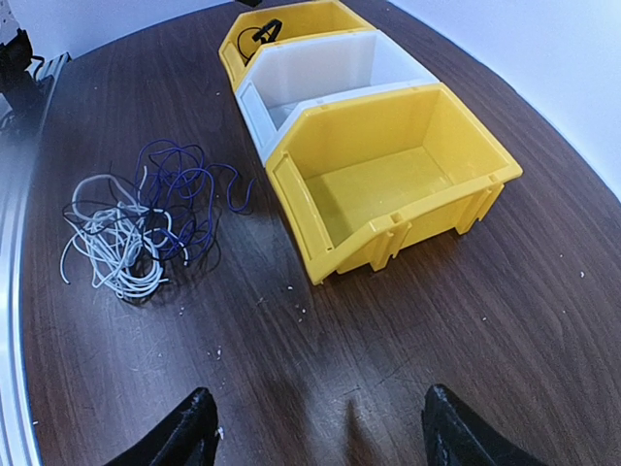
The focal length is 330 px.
Determine the lateral and vertical displacement of the end effector required to align it with the white plastic bin at pixel [296, 77] in the gripper's frame.
Answer:
2.4 cm left; 10.8 cm up
In which lateral direction, left or right, does the yellow plastic bin at pixel [375, 174] sit relative to the gripper?
Answer:
right
Robot self-check: advance 70 cm in gripper direction; still short of the white plastic bin at pixel [296, 77]?
Answer:
no
Along the tool's pointing axis, how far past the tip is the yellow plastic bin at pixel [375, 174]?
Answer:
24.8 cm
